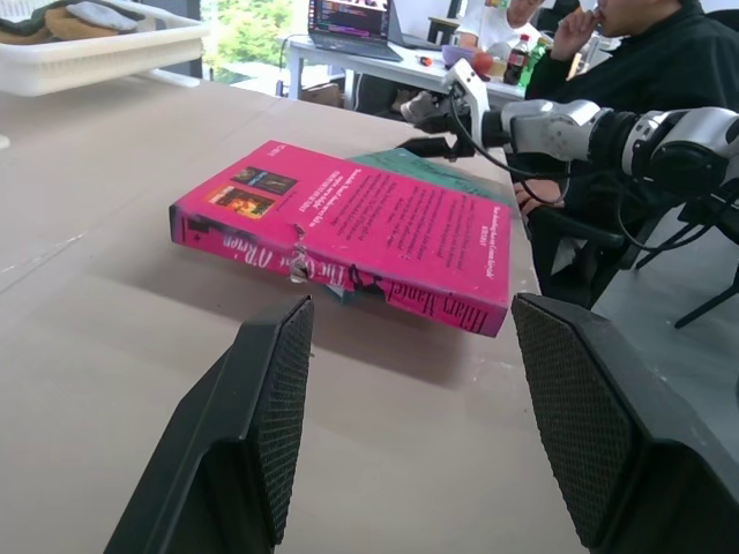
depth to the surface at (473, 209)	0.37 m
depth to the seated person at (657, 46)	0.87 m
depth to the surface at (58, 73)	0.44 m
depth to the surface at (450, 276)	0.28 m
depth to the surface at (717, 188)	0.37 m
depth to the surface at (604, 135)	0.45 m
